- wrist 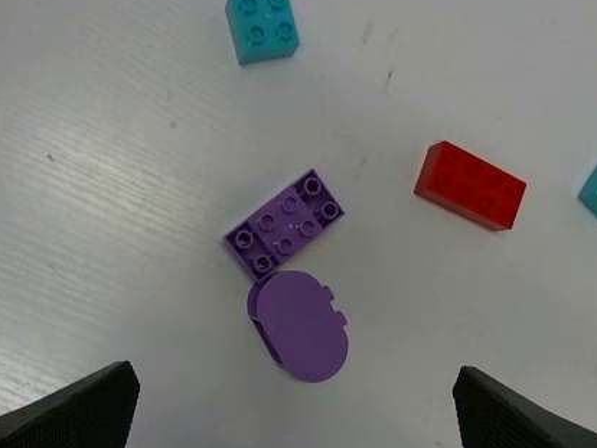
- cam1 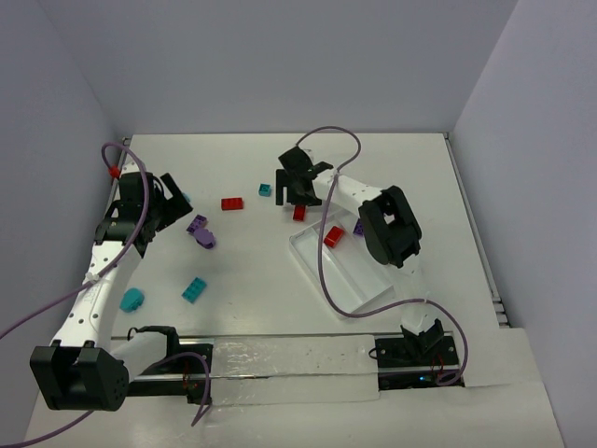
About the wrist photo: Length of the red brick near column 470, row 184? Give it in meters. I'd put the red brick near column 470, row 184 at 0.067 m.
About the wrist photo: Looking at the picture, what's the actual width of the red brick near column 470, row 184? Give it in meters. I'd say 0.035 m.
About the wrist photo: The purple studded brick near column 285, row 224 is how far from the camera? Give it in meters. Close to 0.305 m.
